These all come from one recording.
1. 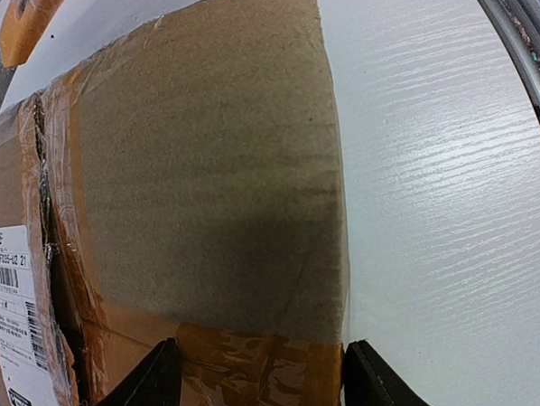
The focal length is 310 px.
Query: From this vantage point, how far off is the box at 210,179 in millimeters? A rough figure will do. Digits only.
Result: 81
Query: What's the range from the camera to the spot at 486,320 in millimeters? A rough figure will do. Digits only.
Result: 112
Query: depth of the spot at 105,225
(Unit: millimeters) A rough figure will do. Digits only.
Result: 91
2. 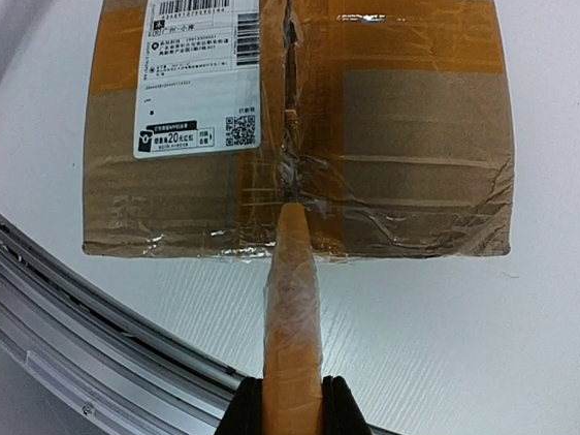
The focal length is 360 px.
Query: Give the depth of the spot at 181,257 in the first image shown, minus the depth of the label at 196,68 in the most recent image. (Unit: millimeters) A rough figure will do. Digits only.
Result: -92
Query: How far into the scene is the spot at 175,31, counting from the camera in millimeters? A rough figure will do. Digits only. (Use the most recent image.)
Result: 174
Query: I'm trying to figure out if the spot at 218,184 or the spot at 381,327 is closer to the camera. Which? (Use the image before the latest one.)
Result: spot at 218,184
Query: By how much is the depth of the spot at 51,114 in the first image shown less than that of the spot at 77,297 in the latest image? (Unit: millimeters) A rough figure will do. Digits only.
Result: 167
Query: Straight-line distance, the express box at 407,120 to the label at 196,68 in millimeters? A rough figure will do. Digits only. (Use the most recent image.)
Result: 114
